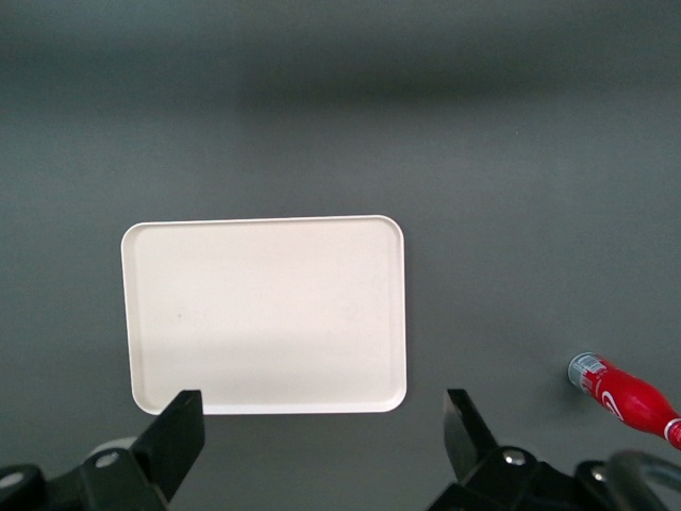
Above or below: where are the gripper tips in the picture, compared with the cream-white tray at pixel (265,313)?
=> Below
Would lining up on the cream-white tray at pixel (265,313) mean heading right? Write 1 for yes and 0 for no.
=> 0
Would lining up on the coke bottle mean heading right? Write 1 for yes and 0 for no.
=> 1
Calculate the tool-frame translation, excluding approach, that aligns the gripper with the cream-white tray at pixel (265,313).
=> Left: 10.2 cm and down: 7.7 cm
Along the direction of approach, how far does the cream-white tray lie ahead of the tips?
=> About 39.9 cm
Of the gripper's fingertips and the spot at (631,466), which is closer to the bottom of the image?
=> The spot at (631,466)
